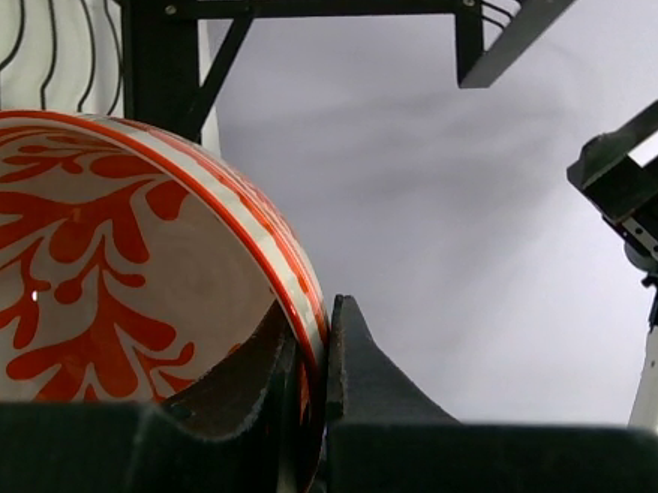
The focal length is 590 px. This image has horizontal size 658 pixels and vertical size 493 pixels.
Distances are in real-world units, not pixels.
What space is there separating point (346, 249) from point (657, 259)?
41.6 cm

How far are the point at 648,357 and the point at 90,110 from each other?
0.543 meters

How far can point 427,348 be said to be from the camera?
2.836ft

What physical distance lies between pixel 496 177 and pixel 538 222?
0.090m

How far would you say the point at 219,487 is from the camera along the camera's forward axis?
49mm

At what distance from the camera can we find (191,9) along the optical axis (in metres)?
0.364

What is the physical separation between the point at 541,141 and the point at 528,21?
0.552 metres

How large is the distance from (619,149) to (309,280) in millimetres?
423

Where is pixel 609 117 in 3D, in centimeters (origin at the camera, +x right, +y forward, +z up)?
(35.5, 72.6, 16.3)

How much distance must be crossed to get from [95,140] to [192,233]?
0.036 metres

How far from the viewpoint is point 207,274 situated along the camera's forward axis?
164 mm

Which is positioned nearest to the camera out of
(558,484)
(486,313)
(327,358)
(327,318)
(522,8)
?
(558,484)

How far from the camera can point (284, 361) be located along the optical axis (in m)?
0.098

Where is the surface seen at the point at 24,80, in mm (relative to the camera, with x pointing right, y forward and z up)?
(-135, 261, 74)

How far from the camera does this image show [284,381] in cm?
9.0

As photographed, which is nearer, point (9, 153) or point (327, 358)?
point (327, 358)

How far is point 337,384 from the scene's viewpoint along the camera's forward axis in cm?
8.8

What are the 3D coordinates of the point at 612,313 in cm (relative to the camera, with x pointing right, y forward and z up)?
(41.2, 83.9, -9.8)

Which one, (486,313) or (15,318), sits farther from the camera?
(486,313)

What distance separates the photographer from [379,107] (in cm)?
72.3

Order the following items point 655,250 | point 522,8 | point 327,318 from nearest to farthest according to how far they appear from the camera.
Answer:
1. point 327,318
2. point 522,8
3. point 655,250

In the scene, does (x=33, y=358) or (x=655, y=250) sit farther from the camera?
(x=655, y=250)

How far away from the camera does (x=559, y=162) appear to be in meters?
0.751
